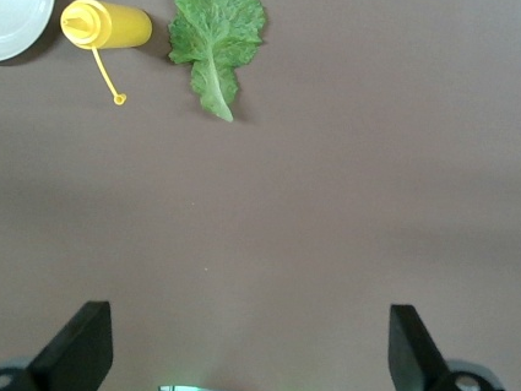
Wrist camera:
- the yellow squeeze bottle less than 0.3 m from the end effector fingertips
Yes or no?
= No.
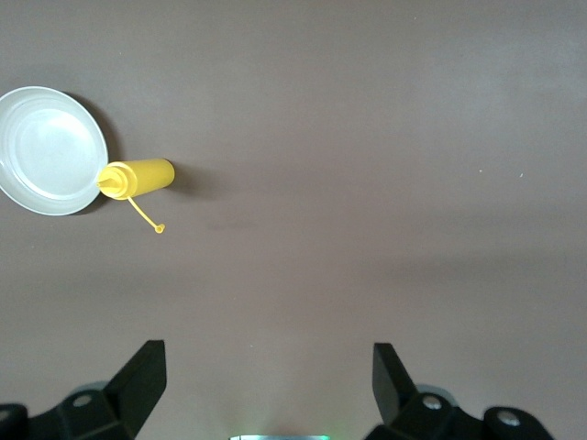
- the yellow squeeze bottle less than 0.2 m from the end effector fingertips
Yes or no?
= No.
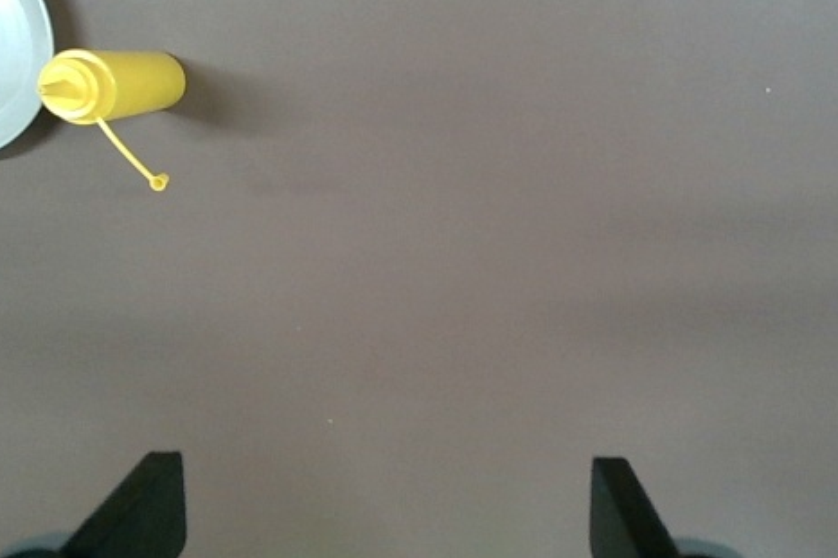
- the yellow squeeze bottle less than 0.15 m from the end effector fingertips
Yes or no?
= No.
